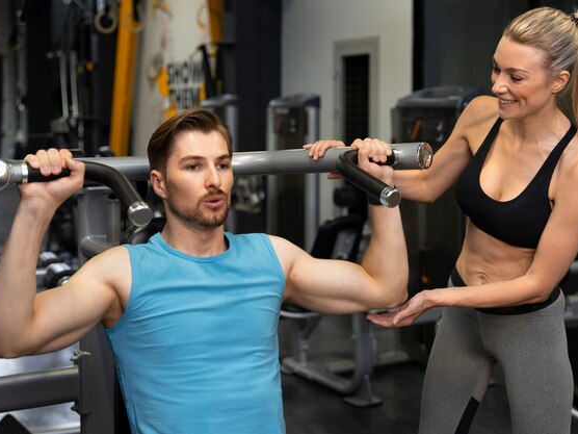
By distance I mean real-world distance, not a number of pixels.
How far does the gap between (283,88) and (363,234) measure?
315cm

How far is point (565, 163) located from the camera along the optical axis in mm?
1703

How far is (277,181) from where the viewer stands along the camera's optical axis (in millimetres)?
5466

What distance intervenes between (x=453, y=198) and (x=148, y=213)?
122 inches

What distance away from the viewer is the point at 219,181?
1.45m

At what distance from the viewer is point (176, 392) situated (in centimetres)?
140

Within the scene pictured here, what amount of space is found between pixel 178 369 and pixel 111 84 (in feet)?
29.6

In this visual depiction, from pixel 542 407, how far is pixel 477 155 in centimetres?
55

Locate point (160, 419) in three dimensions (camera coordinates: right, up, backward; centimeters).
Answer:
(-21, -34, -141)

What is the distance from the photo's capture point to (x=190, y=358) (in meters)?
1.41

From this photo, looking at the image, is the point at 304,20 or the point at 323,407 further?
the point at 304,20

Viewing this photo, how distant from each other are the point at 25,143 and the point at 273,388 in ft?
38.5

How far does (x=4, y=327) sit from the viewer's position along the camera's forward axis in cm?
127

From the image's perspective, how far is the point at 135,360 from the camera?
142 cm

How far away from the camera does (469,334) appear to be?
73.3 inches

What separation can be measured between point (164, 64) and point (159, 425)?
8486 millimetres

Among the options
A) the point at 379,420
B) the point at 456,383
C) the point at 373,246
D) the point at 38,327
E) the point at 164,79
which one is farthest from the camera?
the point at 164,79

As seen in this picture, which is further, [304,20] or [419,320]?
[304,20]

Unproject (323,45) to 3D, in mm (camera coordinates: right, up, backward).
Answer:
(274, 1351, -6627)

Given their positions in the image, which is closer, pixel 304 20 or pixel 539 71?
pixel 539 71

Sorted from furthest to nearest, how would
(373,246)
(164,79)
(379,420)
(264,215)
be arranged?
1. (164,79)
2. (264,215)
3. (379,420)
4. (373,246)

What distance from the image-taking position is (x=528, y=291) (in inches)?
66.5

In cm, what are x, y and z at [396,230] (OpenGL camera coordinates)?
(20, -2, -154)
